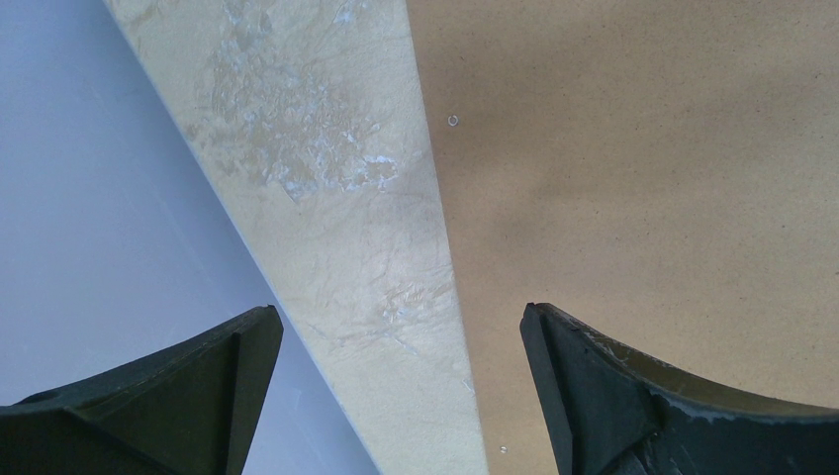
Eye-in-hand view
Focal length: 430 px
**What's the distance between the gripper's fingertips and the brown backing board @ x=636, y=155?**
~4.6 in

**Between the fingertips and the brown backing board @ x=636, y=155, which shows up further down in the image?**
the fingertips

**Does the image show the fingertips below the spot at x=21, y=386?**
no

